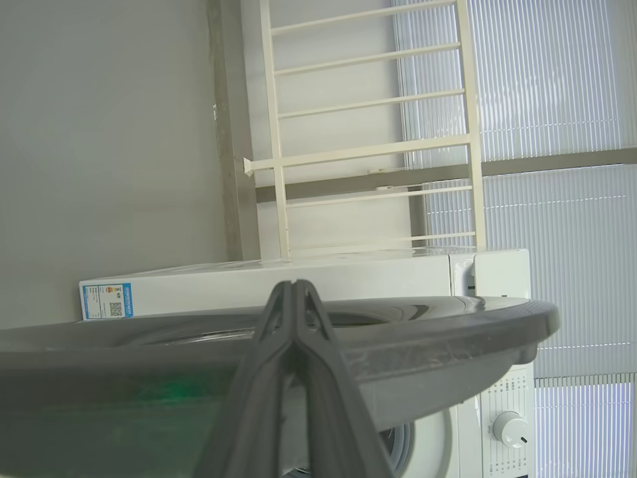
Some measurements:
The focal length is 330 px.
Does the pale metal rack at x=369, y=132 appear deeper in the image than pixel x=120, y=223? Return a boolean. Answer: True
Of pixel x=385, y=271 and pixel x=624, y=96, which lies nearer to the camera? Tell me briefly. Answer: Closer: pixel x=385, y=271
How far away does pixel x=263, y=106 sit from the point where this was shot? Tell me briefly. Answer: 1263 millimetres, roughly.
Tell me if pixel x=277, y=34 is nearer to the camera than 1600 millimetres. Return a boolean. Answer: True
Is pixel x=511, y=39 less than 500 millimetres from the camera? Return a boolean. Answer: False
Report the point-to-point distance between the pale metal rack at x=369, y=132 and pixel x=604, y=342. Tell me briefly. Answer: About 1105 millimetres, straight-line.
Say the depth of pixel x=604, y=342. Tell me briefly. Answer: It's roughly 1148 millimetres from the lens.
